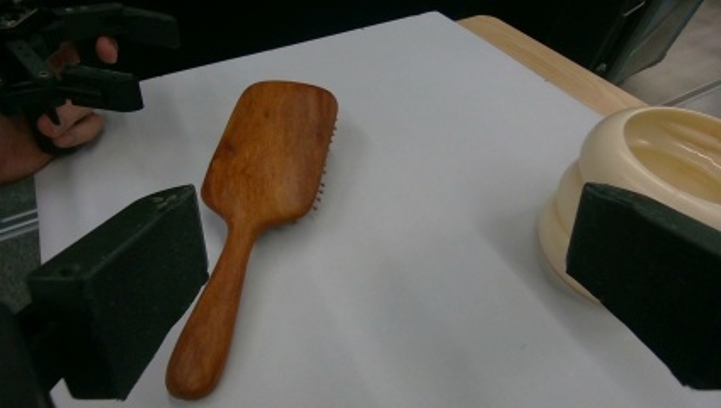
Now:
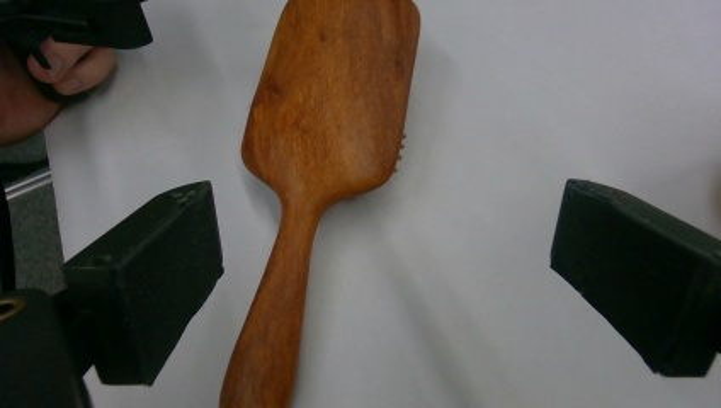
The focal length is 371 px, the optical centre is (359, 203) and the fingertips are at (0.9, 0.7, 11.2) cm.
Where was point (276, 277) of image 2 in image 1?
[219, 278]
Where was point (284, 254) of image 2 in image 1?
[227, 261]
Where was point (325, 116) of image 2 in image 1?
[264, 167]
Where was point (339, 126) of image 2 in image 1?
[273, 174]
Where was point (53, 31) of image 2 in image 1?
[75, 98]
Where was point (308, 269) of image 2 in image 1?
[244, 273]
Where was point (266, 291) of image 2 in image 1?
[211, 287]
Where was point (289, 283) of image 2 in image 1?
[229, 281]
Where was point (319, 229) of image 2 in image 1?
[255, 246]
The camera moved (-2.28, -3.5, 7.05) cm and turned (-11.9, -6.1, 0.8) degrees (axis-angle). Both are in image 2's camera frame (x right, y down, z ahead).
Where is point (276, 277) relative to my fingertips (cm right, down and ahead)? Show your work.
In image 1: (219, 278)
Lens distortion: small
Without the rotation = (219, 278) rotated by (11.9, 6.1, -0.8) degrees = (265, 200)
Parallax in y = 200 − 277 = -77 px
Pixels from centre = 200 − 203 = -3 px
Depth = (focal length × move down − pixels from centre × move ahead) / parallax = (371 × (-3.5) − (-3) × 7.05) / (-77) = (-1298.5 − (-21.15)) / (-77) = -1277.35 / (-77) = 16.6 cm
Right of the camera = (x − centre x) × depth / focal length = (276 − 359) × 16.6 / 371 = -3.7 cm
Down from the camera = (y − centre y) × depth / focal length = (277 − 203) × 16.6 / 371 = 3.3 cm
From the fingertips = (right, down, depth) − fingertips = (-3.7, 3.3, 16.6) − (0.9, 0.7, 11.2) = (-4.6, 2.6, 5.4) cm
Between the fingers? no
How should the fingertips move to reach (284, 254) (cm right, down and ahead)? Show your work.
In image 1: (227, 261)
Lens distortion: small
Without the rotation = (227, 261) rotated by (11.9, 6.1, -0.8) degrees = (272, 184)
Parallax in y = 184 − 254 = -70 px
Pixels from centre = 184 − 203 = -19 px
Depth = (focal length × move down − pixels from centre × move ahead) / parallax = (371 × (-3.5) − (-19) × 7.05) / (-70) = (-1298.5 − (-133.95)) / (-70) = -1164.55 / (-70) = 16.6 cm
Right of the camera = (x − centre x) × depth / focal length = (284 − 359) × 16.6 / 371 = -3.4 cm
Down from the camera = (y − centre y) × depth / focal length = (254 − 203) × 16.6 / 371 = 2.3 cm
From the fingertips = (right, down, depth) − fingertips = (-3.4, 2.3, 16.6) − (0.9, 0.7, 11.2) = (-4.3, 1.6, 5.4) cm
Between the fingers? no
